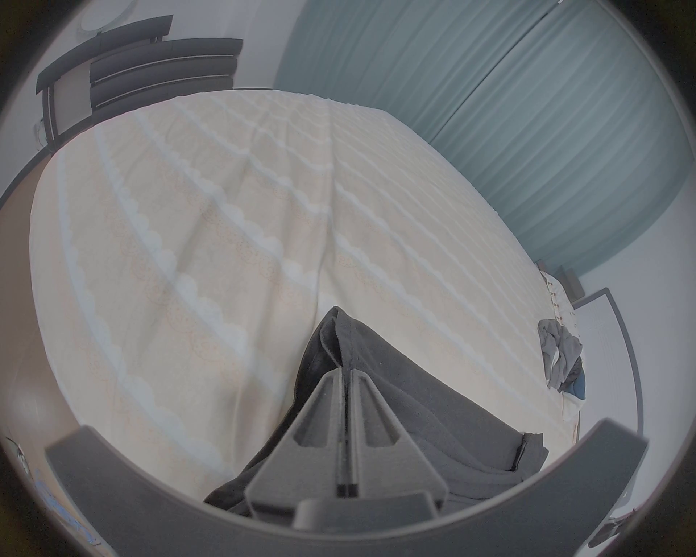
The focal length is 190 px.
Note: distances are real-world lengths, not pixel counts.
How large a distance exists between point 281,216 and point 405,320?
0.172 meters

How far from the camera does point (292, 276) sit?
16.2 centimetres

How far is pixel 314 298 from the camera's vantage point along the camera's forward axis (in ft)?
0.524

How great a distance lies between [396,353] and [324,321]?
0.075 meters

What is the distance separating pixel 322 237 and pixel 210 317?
0.413 feet

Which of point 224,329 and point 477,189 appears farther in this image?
point 477,189

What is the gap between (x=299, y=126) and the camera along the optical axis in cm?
30.5

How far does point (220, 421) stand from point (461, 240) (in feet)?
1.560

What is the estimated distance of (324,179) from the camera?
241 millimetres

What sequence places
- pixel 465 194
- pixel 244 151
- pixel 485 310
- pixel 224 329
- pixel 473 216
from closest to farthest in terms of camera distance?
pixel 224 329
pixel 244 151
pixel 485 310
pixel 473 216
pixel 465 194

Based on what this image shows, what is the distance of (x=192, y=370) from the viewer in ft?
0.316

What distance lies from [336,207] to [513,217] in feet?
5.088

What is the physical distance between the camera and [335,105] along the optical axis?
0.510 metres

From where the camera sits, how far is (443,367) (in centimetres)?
19.0

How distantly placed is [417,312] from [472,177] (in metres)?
1.408

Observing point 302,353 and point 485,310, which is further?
point 485,310

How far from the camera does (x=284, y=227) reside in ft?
0.594

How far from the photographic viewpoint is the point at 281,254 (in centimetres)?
16.7

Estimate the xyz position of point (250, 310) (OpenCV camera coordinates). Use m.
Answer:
(-0.074, 0.024, 0.134)

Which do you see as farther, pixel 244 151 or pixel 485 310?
pixel 485 310

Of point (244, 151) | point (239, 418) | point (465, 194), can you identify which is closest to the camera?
point (239, 418)

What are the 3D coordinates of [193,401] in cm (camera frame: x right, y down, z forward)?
(-10.1, 8.1, 8.7)

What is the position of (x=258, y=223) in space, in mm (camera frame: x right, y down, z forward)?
(-87, -54, 170)
